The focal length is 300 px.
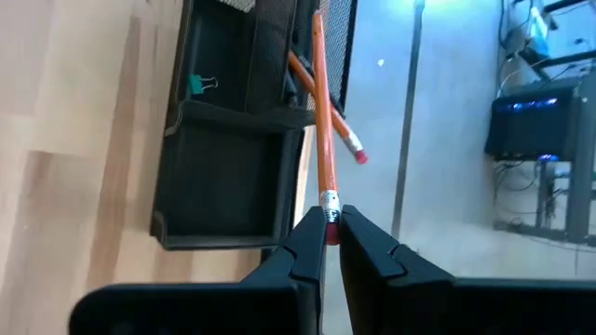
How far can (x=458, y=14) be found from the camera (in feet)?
6.87

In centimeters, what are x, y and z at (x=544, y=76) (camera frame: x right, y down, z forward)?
(217.3, -82.9, 272.4)

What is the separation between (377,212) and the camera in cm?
166.9

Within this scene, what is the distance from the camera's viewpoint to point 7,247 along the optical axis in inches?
7.64

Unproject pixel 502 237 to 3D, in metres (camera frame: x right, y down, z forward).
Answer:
(1.675, 0.587, 2.547)

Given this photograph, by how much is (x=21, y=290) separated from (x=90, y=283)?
3.7cm

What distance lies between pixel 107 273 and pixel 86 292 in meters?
0.02

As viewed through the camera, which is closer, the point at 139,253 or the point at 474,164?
the point at 139,253

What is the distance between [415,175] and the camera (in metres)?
1.86

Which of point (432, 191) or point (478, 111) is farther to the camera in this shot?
point (478, 111)

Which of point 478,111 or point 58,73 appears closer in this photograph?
point 58,73

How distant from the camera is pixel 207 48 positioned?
0.26 m

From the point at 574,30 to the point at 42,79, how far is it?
4.24 m

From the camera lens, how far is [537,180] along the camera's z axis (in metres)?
2.52

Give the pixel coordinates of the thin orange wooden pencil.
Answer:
(319, 111)

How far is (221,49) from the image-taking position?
271 mm

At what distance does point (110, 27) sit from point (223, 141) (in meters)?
0.12

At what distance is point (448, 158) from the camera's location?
2057mm

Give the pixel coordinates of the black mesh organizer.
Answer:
(228,167)
